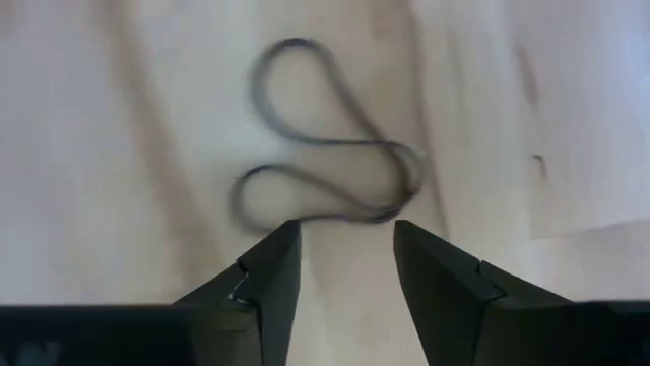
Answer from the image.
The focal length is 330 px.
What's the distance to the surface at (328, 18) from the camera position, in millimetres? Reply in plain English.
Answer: The estimated depth of the surface at (328, 18) from the camera is 120 millimetres.
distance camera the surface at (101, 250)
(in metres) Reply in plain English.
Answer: The surface at (101, 250) appears at a camera distance of 0.139 metres.
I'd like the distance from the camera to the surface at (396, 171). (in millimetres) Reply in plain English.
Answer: Relative to the camera, the surface at (396, 171) sits at a depth of 127 millimetres.
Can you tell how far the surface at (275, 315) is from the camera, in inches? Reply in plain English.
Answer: Relative to the camera, the surface at (275, 315) sits at a depth of 2.9 inches.
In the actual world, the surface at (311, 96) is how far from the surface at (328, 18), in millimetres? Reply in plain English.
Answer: The surface at (328, 18) lies at a distance from the surface at (311, 96) of about 28 millimetres.
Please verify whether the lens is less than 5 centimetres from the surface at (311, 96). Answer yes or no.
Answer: No
